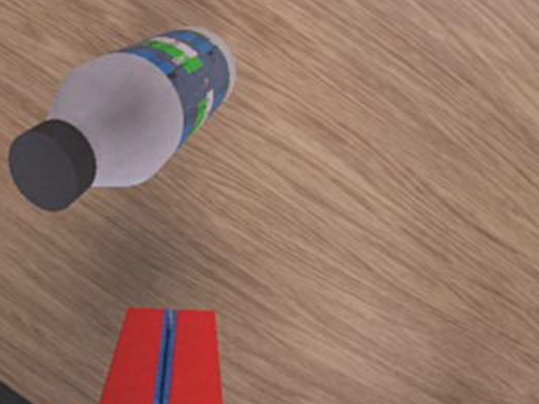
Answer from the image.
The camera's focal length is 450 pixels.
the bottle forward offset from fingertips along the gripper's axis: 0.075 m.
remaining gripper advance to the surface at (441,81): 0.160 m.
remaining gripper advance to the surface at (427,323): 0.144 m.
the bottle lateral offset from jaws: 0.024 m left.
